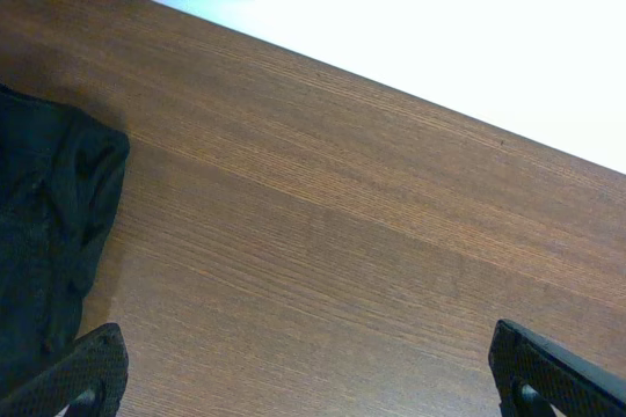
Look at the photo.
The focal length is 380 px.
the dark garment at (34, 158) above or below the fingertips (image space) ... Above.
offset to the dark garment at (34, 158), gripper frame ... Left by 21.7 cm; down by 2.0 cm; forward by 20.8 cm.
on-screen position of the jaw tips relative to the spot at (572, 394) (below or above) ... Above.
